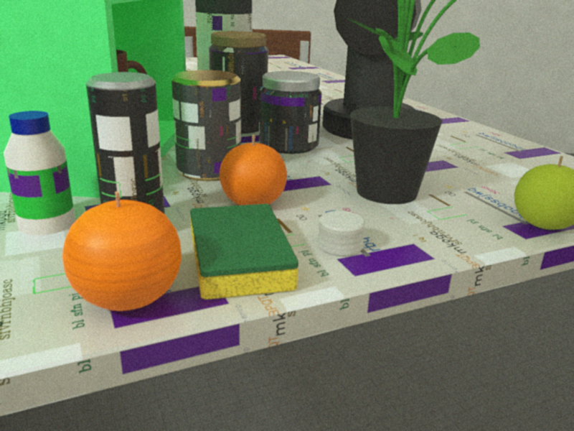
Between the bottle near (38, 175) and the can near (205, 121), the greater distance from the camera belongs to the can.
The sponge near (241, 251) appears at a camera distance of 39.0 centimeters.
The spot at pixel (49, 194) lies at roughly 44.6 centimeters from the camera.
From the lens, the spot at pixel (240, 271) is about 37.0 centimeters away.
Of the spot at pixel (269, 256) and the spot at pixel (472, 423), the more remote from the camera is the spot at pixel (472, 423).
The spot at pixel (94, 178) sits 52.6 centimeters from the camera.
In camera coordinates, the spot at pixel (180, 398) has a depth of 137.9 centimeters.
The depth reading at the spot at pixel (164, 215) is 36.1 centimeters.
